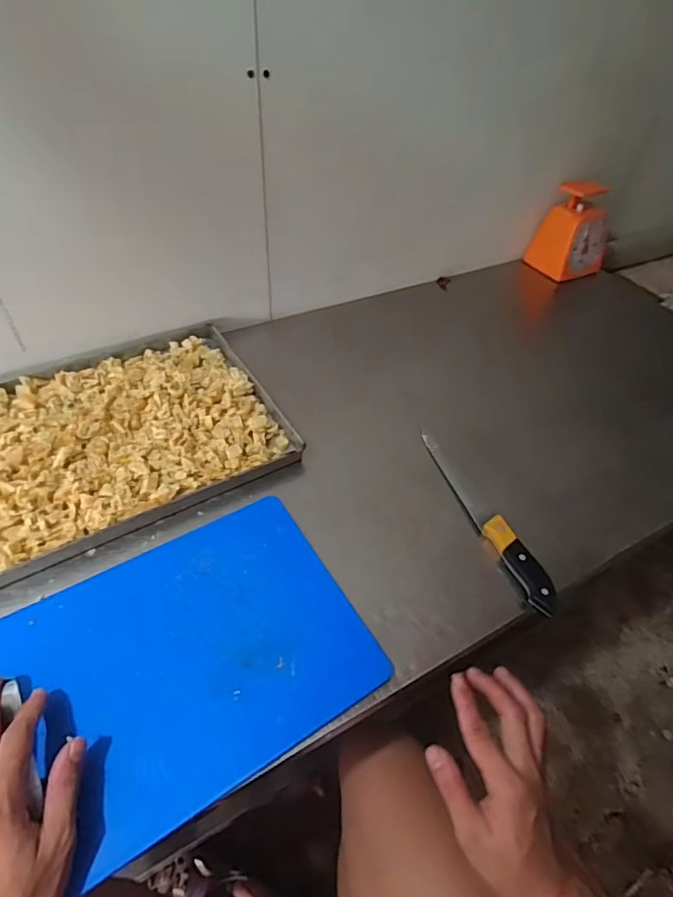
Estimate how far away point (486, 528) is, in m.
0.598
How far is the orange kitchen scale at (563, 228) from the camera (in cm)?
98.5
